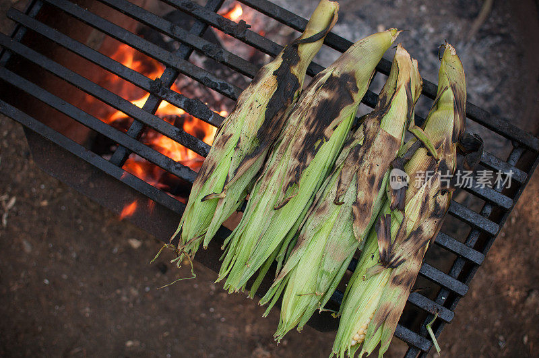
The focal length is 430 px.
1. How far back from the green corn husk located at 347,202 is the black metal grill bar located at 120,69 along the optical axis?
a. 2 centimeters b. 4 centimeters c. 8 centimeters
c
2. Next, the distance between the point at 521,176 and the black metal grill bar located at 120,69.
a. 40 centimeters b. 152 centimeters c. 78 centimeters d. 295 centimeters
a
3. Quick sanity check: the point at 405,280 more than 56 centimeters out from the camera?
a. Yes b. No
b
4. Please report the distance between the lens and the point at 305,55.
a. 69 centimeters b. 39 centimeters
b
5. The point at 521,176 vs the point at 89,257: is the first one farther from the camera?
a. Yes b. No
b
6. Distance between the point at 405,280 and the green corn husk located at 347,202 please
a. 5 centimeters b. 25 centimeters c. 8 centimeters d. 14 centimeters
c
